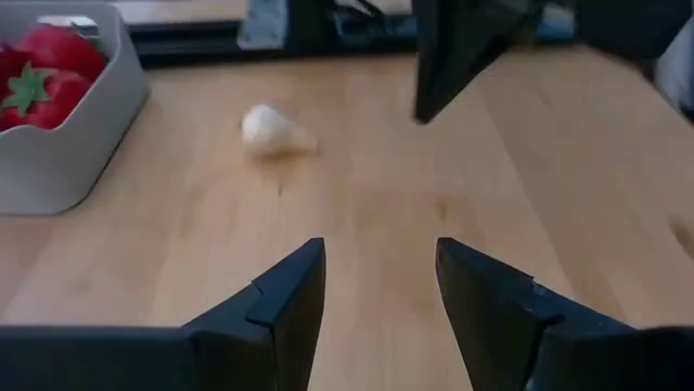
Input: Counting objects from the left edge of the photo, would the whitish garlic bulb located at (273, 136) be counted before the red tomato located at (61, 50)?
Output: no
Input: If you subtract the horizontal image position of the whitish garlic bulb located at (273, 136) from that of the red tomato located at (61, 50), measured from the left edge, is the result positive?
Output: no
